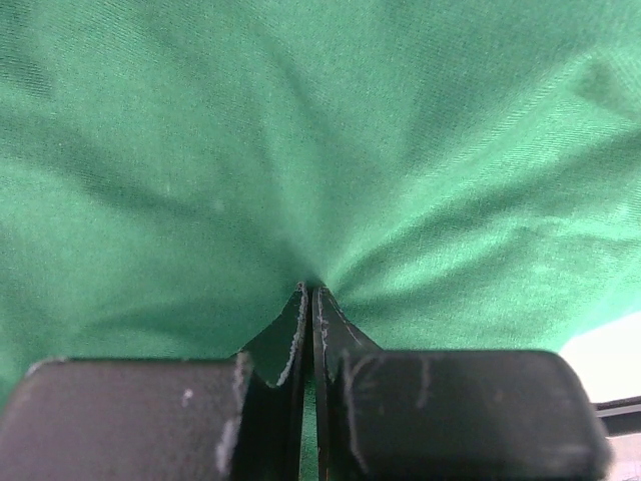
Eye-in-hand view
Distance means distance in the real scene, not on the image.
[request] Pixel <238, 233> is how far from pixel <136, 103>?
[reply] 50 mm.
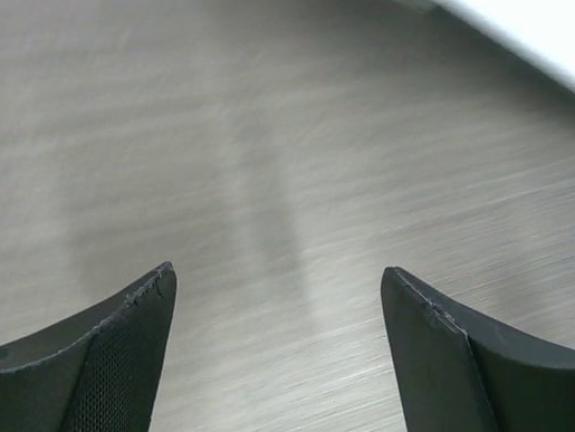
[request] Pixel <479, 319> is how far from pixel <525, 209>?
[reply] 258 mm.
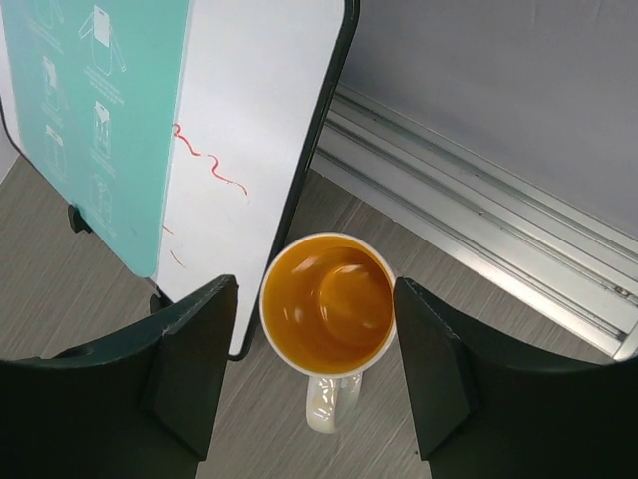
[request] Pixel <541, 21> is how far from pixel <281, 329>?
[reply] 223 mm.
